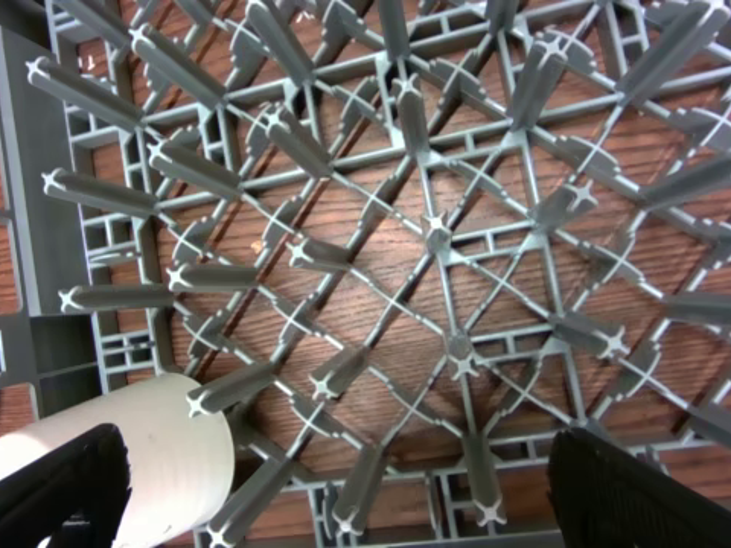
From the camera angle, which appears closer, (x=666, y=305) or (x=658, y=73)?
(x=658, y=73)

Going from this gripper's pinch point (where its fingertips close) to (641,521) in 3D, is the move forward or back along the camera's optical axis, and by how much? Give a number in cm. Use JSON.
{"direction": "back", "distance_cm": 2.5}

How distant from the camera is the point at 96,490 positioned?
0.266 ft

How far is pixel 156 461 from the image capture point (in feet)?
0.646

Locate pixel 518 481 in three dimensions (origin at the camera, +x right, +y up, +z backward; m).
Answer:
(0.080, -0.109, -0.264)

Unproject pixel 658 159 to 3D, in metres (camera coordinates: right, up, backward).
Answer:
(0.148, 0.058, -0.257)

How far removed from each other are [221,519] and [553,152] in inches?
9.19

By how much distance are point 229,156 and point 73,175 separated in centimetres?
8.5

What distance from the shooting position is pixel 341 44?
0.915 ft

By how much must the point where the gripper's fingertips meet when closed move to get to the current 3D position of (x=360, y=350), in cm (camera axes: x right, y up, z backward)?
(0.3, -0.3, -15.0)

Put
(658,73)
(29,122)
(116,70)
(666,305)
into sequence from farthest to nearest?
(116,70)
(29,122)
(666,305)
(658,73)

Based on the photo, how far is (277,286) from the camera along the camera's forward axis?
288 millimetres

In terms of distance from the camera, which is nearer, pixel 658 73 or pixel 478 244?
pixel 658 73

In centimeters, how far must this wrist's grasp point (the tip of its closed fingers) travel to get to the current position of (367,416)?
18.8

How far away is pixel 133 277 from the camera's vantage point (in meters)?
0.296

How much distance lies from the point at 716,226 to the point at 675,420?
99 millimetres

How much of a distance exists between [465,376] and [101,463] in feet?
0.661

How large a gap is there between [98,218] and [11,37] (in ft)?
0.353

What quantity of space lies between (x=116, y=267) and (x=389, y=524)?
222 mm

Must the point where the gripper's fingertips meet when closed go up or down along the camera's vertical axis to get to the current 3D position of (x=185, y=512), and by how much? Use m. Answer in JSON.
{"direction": "down", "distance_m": 0.067}

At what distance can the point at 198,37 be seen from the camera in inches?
11.23

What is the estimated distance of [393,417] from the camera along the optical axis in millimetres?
274

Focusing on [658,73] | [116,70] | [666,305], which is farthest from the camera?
[116,70]

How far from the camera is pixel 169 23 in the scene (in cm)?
29.9

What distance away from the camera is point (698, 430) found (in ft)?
0.770

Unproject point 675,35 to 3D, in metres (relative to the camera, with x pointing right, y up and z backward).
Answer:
(0.114, 0.088, -0.187)
